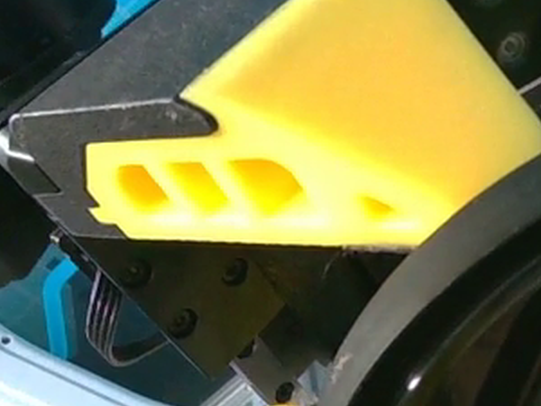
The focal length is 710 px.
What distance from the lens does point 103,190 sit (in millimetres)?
105

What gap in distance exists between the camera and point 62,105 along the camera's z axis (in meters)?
0.096

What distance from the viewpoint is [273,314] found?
0.162 metres

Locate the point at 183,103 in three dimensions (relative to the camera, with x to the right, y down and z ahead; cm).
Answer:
(-1.0, -1.1, 8.1)

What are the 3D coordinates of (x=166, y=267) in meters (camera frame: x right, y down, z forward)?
(-0.020, 0.013, 0.143)

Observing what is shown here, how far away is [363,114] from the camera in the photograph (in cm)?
7.8

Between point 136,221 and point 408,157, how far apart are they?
47 millimetres

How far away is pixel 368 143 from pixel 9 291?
2.349ft

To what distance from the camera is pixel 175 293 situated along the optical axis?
0.145 m

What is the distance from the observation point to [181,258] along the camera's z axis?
0.144m

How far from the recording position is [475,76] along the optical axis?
8.0cm

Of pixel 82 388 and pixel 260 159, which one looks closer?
pixel 260 159

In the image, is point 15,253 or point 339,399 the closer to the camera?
point 339,399

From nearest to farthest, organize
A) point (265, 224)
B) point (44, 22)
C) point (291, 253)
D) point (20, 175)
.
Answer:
point (265, 224), point (20, 175), point (291, 253), point (44, 22)

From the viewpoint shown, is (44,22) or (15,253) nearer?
(44,22)

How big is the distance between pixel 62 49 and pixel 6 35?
0.58 inches

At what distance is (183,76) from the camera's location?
83 mm

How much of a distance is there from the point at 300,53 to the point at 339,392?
0.123ft

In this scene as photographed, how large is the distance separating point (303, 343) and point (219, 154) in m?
0.102

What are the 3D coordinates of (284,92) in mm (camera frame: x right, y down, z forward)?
(2, -12, 78)

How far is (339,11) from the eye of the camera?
8.1cm

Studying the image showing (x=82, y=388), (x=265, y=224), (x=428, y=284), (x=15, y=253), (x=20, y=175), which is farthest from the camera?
(x=82, y=388)
